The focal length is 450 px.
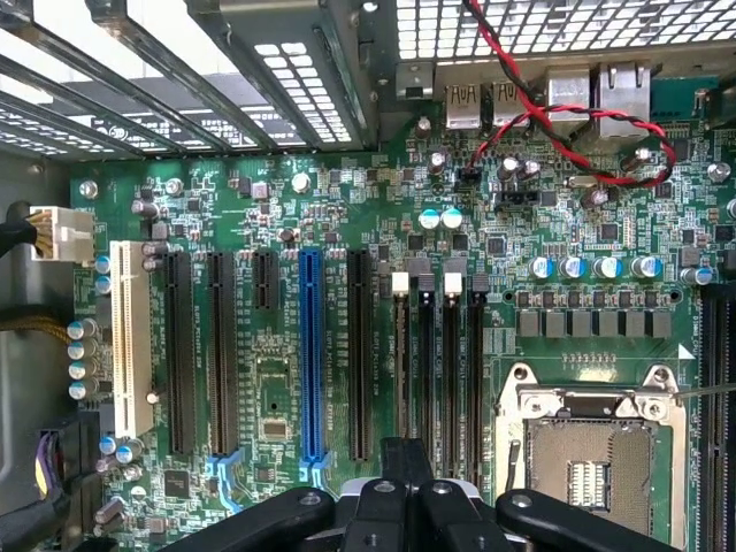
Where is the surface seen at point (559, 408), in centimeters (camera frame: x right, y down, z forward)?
(8.1, 5.4, 19.0)

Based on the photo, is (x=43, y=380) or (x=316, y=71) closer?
(x=316, y=71)

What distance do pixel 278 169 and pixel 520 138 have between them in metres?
0.104

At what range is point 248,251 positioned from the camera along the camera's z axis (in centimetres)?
20.3

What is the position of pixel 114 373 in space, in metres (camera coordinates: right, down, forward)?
(-0.109, 0.040, 0.195)

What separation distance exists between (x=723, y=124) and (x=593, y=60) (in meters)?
0.067

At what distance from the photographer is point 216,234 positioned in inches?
8.04

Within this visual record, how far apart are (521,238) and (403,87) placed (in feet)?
0.256

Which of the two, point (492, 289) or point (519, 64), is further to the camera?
point (492, 289)

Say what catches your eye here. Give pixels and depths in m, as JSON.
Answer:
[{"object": "motherboard", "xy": [346, 230], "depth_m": 0.198}]

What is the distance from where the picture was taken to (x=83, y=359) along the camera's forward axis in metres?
0.206

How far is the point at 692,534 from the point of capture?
0.614 feet

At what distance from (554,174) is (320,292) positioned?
11.0 cm

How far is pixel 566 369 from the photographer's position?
190mm

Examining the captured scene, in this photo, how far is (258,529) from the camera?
8.1cm

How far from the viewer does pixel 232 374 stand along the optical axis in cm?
20.3

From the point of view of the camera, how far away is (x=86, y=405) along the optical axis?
8.36 inches
